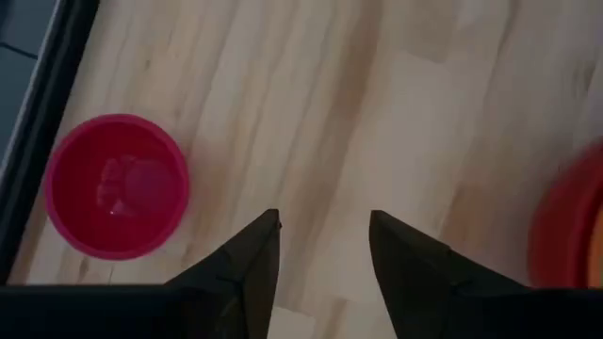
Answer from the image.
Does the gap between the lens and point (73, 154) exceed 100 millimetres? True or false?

True

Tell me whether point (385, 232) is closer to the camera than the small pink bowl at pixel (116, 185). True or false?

True

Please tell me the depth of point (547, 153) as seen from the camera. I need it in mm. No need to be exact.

About 282 millimetres

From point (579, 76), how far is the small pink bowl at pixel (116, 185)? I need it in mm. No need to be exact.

About 443 millimetres

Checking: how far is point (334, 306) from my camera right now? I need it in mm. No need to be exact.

About 284 millimetres

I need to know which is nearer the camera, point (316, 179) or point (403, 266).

Point (403, 266)

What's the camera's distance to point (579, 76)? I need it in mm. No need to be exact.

About 284 millimetres

